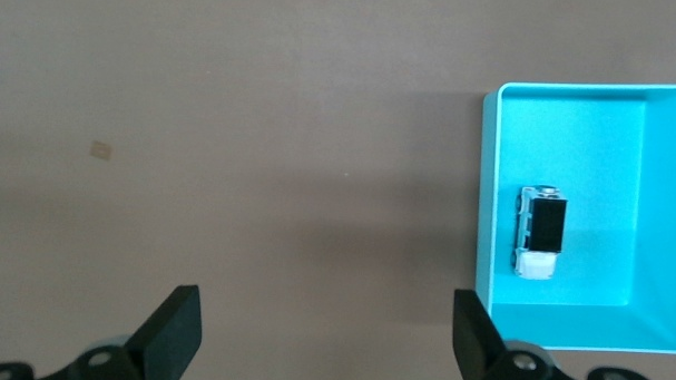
**Question:** Where's the turquoise bin at (x=487, y=197) relative to the claw, left or right?
**Answer:** right

**Question:** Give the along-axis distance from the fingertip plane to the turquoise bin at (x=487, y=197). In millimeters, please.
**Answer:** 375 mm

